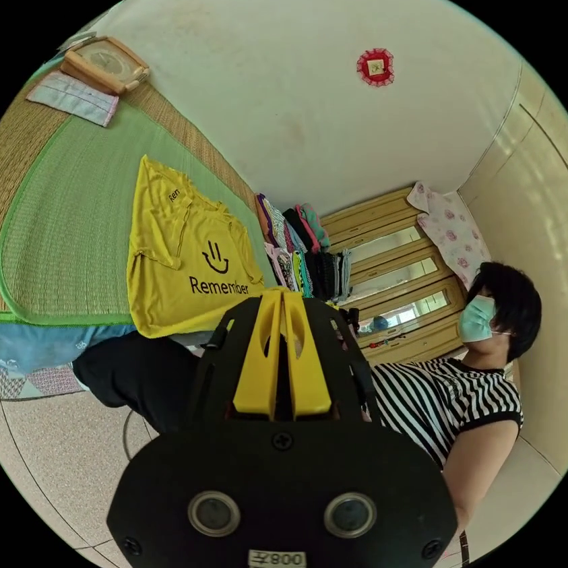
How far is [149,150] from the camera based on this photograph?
0.432 m

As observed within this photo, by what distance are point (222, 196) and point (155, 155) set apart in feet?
1.426

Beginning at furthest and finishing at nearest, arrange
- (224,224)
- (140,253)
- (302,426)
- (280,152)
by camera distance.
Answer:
(280,152) → (224,224) → (140,253) → (302,426)

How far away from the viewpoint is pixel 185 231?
0.509 meters

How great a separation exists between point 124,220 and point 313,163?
1.428m

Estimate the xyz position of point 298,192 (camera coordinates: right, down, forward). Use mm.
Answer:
(131, -845, 1644)

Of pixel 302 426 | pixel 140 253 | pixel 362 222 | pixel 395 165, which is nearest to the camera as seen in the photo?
pixel 302 426

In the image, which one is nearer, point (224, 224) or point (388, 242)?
point (224, 224)

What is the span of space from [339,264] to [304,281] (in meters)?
0.614

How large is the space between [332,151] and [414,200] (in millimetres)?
1275

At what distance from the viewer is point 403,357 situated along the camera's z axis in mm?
1689

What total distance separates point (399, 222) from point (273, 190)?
1.432 meters

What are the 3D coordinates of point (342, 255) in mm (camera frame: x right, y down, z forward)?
(544, -268, 1714)

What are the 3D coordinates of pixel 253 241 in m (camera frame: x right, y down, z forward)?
(-0.177, -0.246, 1.074)

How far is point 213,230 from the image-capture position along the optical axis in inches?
26.69

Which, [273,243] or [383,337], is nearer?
[273,243]

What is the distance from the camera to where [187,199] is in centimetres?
55.1

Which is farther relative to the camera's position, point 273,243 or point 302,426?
point 273,243

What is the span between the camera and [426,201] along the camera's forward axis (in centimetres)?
175.3

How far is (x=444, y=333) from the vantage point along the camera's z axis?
1.586 meters

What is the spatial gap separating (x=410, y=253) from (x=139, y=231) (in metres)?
2.266

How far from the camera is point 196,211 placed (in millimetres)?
598

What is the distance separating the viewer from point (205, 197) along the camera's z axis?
708mm
